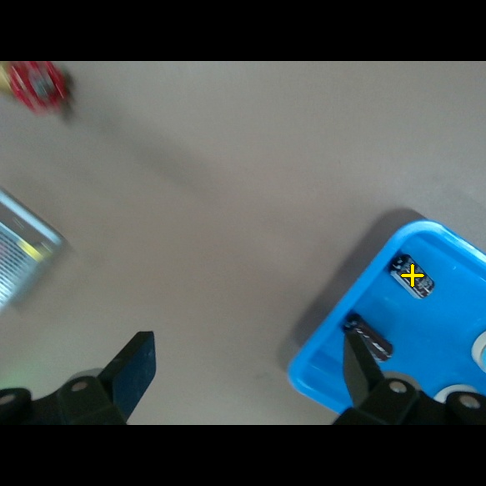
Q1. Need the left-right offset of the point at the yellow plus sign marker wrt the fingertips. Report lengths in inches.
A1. right by 6.6 inches

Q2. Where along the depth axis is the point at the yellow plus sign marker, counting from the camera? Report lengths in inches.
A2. ~13.9 inches

